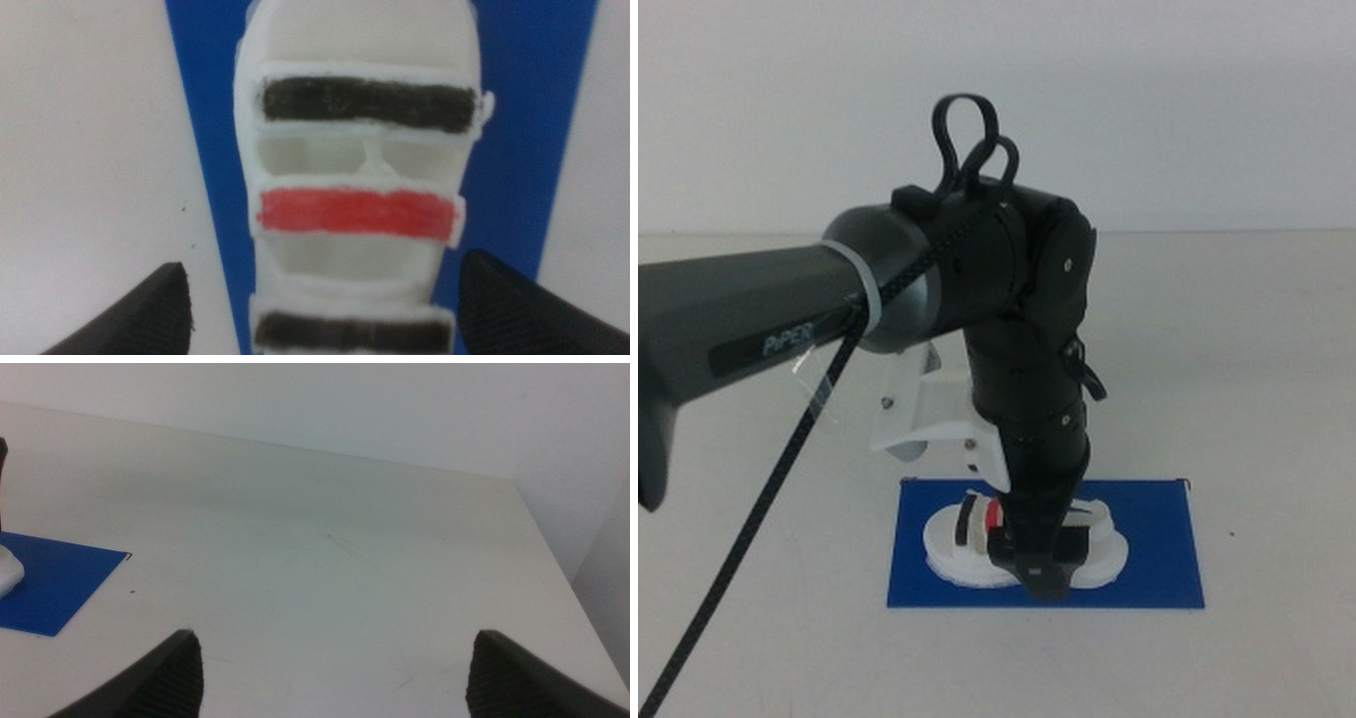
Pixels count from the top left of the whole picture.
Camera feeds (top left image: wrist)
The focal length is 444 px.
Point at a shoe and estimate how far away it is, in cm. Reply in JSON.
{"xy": [359, 213], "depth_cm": 8.4}
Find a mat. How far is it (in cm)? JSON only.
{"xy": [213, 148], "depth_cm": 11.6}
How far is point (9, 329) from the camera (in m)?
0.148
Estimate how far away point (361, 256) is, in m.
0.087
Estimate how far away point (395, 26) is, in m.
0.082
